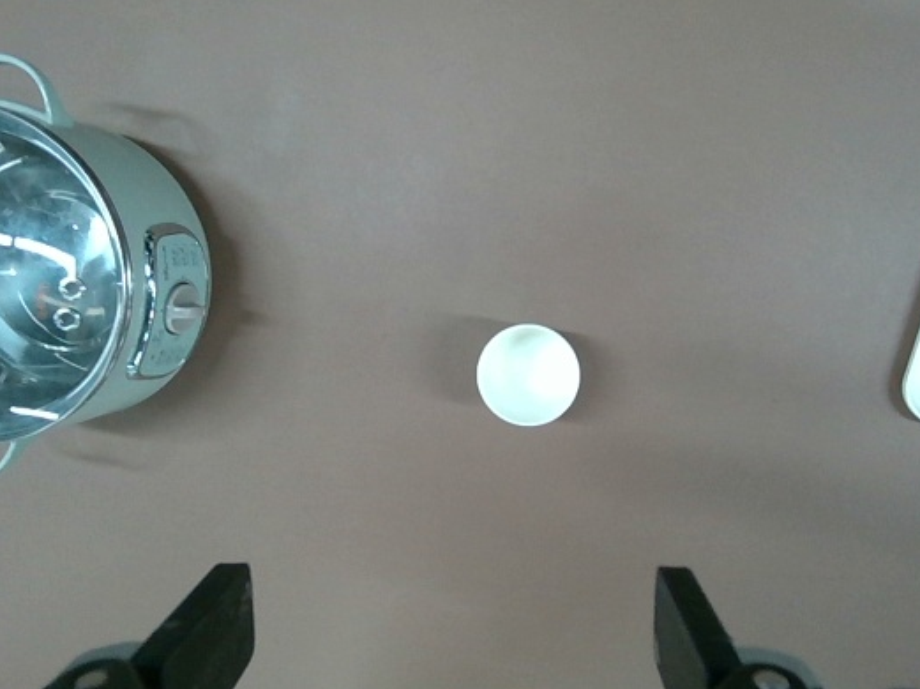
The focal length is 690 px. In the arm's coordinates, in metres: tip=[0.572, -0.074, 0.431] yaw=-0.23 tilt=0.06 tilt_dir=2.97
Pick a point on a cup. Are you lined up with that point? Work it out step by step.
Cup: at (528, 373)
Spot straight below the gripper: (514, 382)
Gap right in the picture: about 0.012 m
Gap up in the picture: about 0.007 m
Picture right, in the arm's axes = (cos(yaw), sin(yaw)) = (cos(-0.23), sin(-0.23)) = (0.974, -0.228)
Picture up, in the arm's axes = (-sin(yaw), cos(yaw)) = (0.228, 0.974)
Move = gap right * picture right + gap up * picture up = 0.012 * (0.974, -0.228) + 0.007 * (0.228, 0.974) = (0.013, 0.004) m
New position = tip + move = (0.572, -0.074) + (0.013, 0.004) = (0.585, -0.070) m
Distance to move = sqrt(0.013^2 + 0.004^2) = 0.014 m
Lined up (within 0.02 m)? 0.014 < 0.02, so yes
